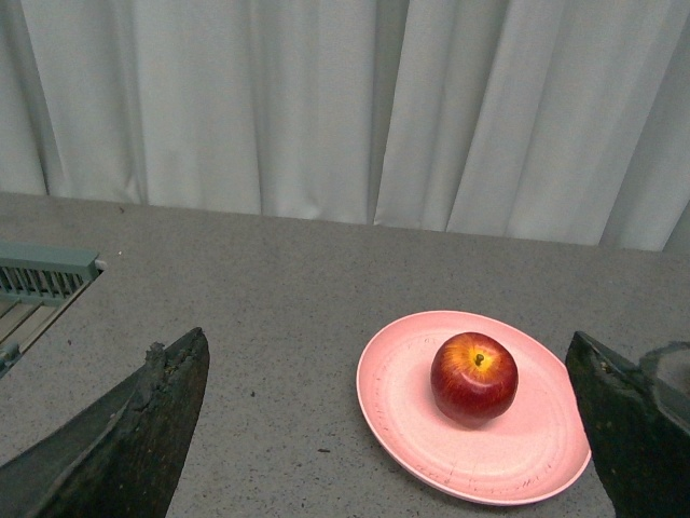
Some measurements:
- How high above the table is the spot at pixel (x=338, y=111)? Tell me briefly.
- It's 19.2 centimetres up.
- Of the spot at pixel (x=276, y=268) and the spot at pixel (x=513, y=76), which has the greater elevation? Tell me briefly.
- It's the spot at pixel (x=513, y=76).
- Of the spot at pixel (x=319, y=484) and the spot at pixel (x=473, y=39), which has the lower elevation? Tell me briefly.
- It's the spot at pixel (x=319, y=484).
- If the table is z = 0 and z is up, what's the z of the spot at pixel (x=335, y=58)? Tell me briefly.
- It's 26.7 centimetres up.
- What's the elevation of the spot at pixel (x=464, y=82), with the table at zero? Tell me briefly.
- It's 24.8 centimetres up.
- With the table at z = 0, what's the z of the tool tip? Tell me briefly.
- The drop is 28.3 centimetres.
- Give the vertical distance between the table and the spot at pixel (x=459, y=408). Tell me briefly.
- Its height is 4.2 centimetres.
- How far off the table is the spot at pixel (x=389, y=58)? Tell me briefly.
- It's 27.1 centimetres up.
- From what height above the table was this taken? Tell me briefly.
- It's 35.3 centimetres up.
